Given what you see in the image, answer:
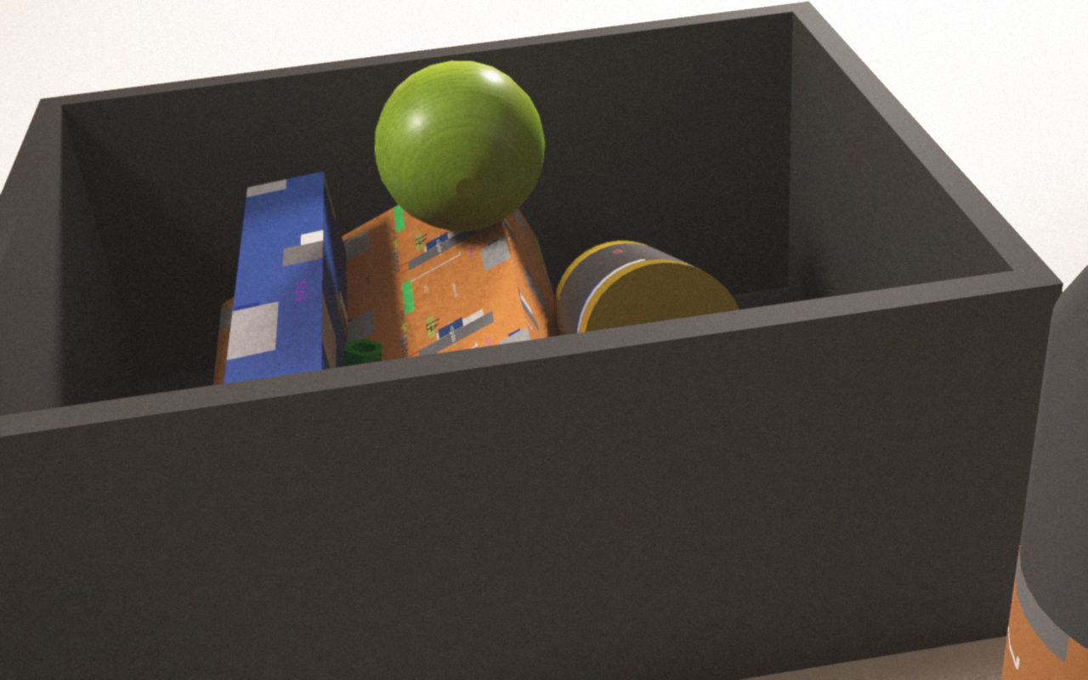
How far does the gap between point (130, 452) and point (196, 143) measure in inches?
11.33

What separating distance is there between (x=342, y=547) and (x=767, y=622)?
0.174 metres

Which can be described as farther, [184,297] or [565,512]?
[184,297]

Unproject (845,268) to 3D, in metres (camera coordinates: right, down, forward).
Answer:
(0.150, -0.036, 0.702)

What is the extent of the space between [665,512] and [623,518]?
0.63 inches

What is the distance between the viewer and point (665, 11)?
122.4cm

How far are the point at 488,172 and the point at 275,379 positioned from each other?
0.599 ft

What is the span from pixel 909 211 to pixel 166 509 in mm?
328

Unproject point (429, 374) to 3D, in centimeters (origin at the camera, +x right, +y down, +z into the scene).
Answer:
(-3.9, 1.2, 47.4)

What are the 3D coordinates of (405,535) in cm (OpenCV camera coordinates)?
(-5.0, 7.1, 51.0)

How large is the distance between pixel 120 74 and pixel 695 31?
2.132 feet

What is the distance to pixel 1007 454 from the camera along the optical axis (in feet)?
1.736

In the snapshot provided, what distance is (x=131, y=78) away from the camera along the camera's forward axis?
119.1cm

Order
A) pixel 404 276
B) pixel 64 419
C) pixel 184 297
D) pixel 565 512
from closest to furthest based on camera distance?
1. pixel 64 419
2. pixel 565 512
3. pixel 404 276
4. pixel 184 297

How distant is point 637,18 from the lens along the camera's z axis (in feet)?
3.987

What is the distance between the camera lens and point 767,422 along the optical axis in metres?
0.505

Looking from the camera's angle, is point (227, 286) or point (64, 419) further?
point (227, 286)

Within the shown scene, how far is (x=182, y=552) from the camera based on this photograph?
50.0 cm

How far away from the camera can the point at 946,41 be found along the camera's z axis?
1.118 m

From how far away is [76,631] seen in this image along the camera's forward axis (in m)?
0.512

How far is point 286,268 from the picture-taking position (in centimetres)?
61.9

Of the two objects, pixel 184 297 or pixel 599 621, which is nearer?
pixel 599 621

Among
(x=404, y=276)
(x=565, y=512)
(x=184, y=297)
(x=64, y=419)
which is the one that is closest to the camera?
(x=64, y=419)
